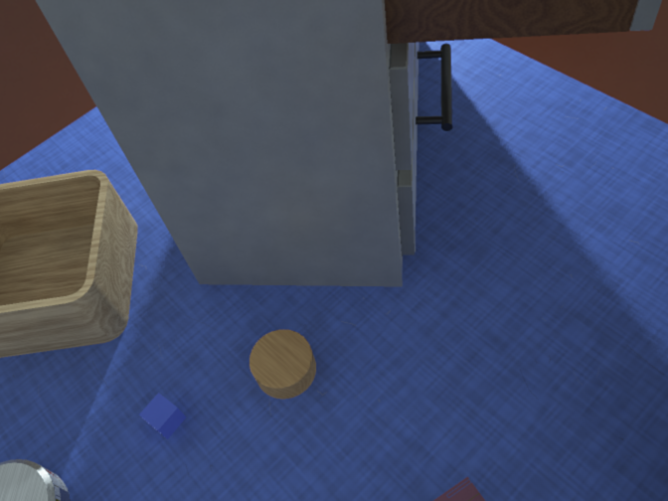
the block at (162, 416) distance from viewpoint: 53 cm.
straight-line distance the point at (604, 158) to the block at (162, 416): 50 cm.
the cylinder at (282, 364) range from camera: 54 cm.
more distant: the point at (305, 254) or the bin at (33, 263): The bin at (33, 263).
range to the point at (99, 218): 59 cm.
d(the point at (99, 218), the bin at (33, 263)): 13 cm.
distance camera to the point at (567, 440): 50 cm.
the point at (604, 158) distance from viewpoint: 65 cm.
